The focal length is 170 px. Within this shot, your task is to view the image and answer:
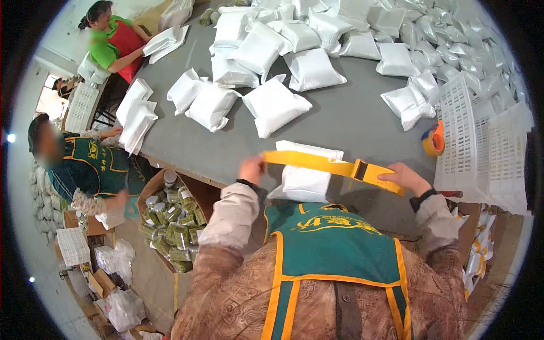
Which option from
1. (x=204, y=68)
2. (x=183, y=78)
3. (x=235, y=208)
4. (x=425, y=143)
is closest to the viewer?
(x=235, y=208)

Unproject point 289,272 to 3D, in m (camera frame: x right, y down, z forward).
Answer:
(0.021, 0.129, 0.192)

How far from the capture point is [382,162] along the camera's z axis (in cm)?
57.4

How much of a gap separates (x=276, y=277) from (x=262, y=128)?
1.618ft

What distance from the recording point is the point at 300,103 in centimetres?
55.9

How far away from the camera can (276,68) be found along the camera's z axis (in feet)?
2.033

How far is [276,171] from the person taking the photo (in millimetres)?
608

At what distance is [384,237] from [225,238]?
31.9 cm

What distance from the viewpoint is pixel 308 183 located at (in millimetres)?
505

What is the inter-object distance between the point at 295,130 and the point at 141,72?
116.7cm

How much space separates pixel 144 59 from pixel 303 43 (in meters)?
1.108

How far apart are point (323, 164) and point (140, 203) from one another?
1148 mm

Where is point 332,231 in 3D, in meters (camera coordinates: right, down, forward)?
(0.101, 0.104, 0.272)

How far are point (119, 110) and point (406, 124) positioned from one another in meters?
1.608

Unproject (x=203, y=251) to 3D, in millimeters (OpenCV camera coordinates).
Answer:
(-143, 167, 309)

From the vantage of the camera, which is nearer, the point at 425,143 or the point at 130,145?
the point at 425,143

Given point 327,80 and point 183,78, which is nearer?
point 327,80

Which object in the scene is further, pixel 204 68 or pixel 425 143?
pixel 204 68

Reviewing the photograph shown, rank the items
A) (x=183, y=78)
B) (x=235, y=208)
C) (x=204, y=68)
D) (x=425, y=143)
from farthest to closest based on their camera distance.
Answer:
1. (x=204, y=68)
2. (x=183, y=78)
3. (x=425, y=143)
4. (x=235, y=208)

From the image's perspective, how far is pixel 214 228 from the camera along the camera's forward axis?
14.16 inches

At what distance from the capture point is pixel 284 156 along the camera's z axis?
540mm

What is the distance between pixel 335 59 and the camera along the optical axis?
611mm

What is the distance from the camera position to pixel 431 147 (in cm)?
49.7
